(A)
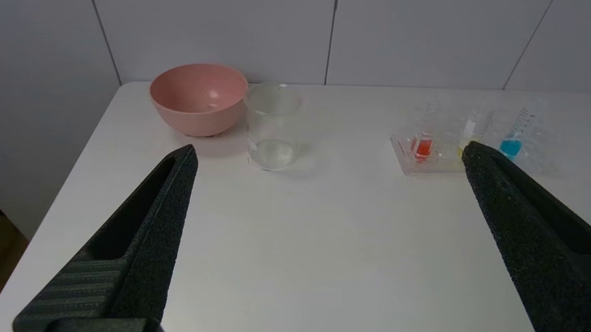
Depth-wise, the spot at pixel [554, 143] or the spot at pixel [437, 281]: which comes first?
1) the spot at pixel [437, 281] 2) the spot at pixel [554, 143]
1
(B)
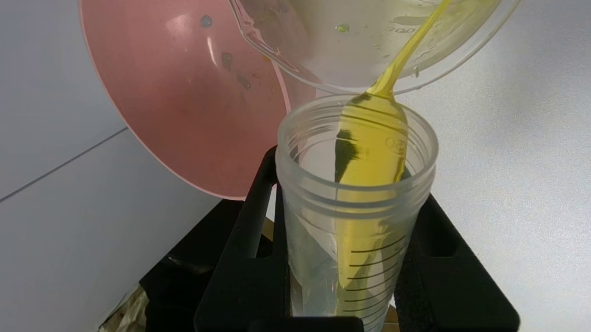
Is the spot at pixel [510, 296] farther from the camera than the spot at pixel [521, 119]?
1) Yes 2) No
1
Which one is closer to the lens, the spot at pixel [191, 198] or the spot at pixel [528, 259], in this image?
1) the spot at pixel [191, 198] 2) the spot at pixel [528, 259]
2
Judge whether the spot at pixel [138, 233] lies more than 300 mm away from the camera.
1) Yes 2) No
1
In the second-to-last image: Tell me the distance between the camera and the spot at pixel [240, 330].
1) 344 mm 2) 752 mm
1
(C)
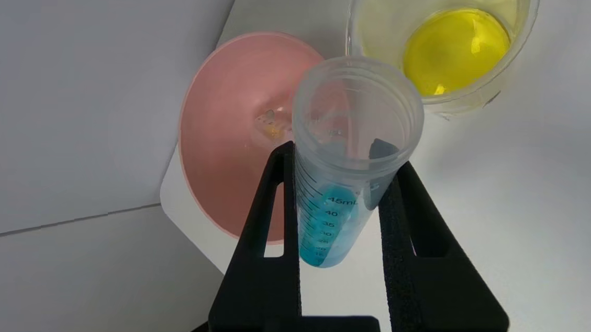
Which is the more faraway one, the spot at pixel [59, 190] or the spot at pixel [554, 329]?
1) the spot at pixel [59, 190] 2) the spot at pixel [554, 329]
1
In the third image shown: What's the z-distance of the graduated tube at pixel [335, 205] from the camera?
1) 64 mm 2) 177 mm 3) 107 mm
3
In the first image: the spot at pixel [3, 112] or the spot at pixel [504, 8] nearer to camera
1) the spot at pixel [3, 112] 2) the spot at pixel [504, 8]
2
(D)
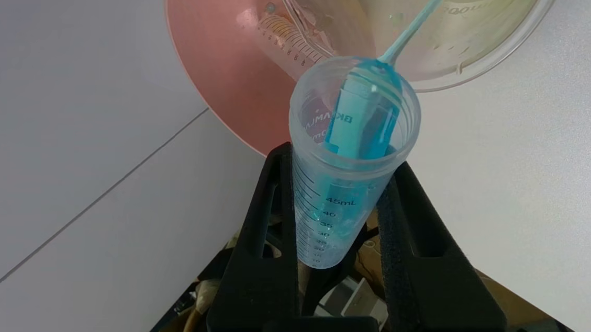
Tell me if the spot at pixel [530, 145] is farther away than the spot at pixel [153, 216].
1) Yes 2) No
2
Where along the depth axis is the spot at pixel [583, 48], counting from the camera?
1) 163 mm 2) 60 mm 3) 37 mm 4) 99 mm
1
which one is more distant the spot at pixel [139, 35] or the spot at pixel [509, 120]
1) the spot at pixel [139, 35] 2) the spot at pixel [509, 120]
1
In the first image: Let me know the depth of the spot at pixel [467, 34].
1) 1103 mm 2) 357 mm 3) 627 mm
3
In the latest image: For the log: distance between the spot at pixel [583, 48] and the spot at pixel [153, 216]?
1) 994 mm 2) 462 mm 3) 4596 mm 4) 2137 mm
2
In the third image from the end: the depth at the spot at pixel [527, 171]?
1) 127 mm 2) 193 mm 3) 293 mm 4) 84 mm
2
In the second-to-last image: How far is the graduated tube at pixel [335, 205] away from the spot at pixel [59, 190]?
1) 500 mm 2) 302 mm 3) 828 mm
2
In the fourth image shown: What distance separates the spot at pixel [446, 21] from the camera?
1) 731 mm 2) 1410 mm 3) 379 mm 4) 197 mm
4
